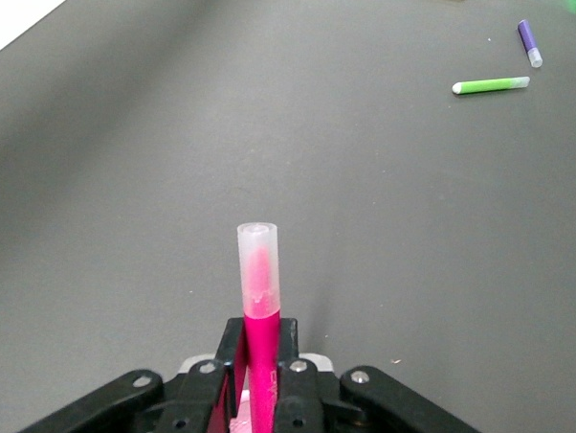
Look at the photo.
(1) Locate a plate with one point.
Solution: no plate visible
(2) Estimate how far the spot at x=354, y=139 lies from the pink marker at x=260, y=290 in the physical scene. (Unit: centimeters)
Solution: 35.5
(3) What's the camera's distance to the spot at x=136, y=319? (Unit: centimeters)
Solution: 30.9
